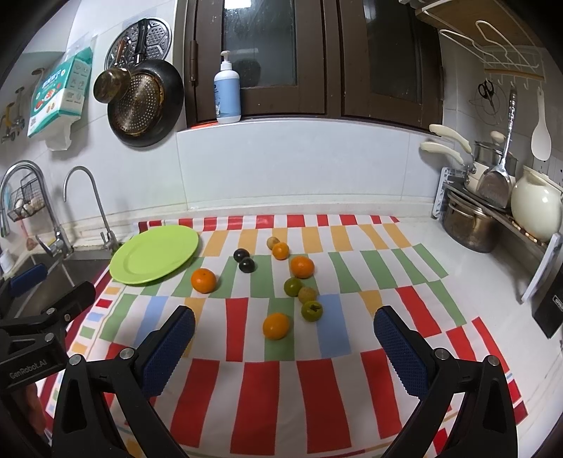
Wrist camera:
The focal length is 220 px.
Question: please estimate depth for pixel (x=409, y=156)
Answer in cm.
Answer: The depth is 47.9 cm.

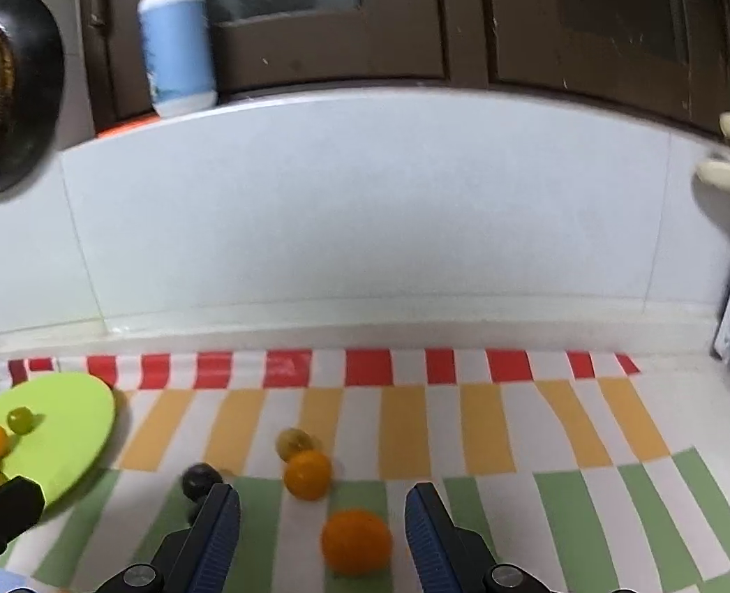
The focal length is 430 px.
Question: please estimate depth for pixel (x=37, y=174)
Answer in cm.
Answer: The depth is 32.4 cm.

